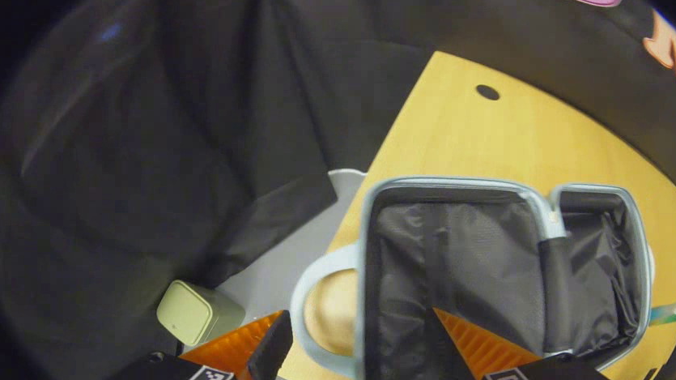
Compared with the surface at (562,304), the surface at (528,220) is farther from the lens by 7.2 cm.
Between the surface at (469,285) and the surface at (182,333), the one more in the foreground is the surface at (469,285).
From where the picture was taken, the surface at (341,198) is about 106.9 cm away.
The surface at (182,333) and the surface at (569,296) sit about 87.5 cm from each other.
